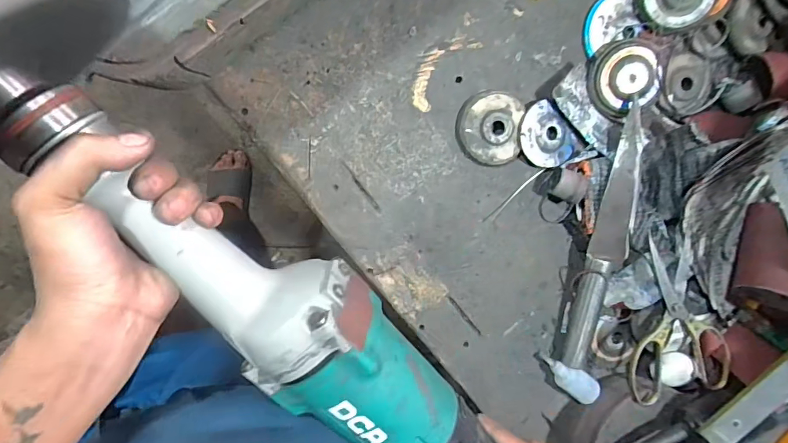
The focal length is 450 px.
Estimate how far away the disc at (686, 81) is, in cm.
52.7
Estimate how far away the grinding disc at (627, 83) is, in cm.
50.9
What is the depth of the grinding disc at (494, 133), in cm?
50.9
